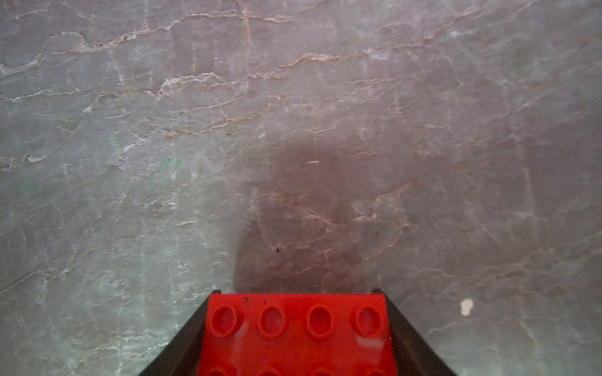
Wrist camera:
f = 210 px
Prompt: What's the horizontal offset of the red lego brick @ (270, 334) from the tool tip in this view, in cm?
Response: left by 0.9 centimeters

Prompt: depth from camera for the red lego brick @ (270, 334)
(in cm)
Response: about 6.8 centimeters

